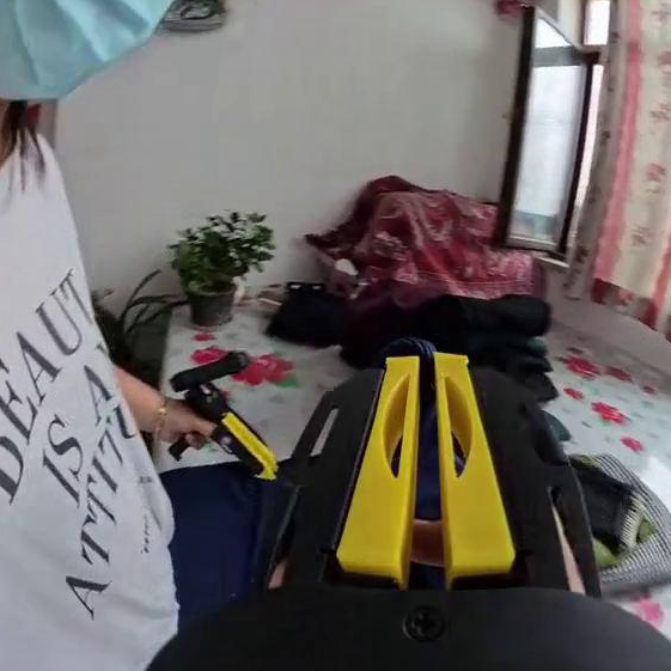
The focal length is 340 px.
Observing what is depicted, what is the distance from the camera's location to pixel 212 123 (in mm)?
1855

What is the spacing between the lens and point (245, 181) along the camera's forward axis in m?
2.071

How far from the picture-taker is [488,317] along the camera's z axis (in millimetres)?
798

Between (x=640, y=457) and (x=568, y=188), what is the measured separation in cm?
217.5

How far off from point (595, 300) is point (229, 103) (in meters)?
2.749

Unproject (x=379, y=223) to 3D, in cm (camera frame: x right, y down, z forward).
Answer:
(26.1, -71.7, 207.9)

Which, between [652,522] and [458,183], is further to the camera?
[458,183]

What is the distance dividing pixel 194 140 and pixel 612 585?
2.722 meters

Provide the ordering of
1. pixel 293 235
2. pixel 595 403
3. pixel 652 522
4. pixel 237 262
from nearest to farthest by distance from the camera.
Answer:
pixel 652 522, pixel 595 403, pixel 237 262, pixel 293 235

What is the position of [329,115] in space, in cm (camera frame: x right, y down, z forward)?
(-10.4, -147.2, 203.3)

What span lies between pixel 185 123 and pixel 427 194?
1622 millimetres

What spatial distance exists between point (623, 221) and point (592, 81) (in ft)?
4.073

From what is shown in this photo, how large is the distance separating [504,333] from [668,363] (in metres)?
1.770

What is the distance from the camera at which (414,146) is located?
2.263 meters

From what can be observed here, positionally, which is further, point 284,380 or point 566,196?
point 566,196

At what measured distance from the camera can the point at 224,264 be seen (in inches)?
67.56

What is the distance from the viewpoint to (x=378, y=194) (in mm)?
2272

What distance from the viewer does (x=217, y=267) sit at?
1.695 metres

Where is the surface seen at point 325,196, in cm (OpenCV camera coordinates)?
(-9.4, -96.2, 227.4)

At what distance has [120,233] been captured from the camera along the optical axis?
75.42 inches

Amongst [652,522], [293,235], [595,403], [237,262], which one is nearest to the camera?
[652,522]

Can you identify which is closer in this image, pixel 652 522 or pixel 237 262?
pixel 652 522

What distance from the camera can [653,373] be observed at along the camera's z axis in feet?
4.901
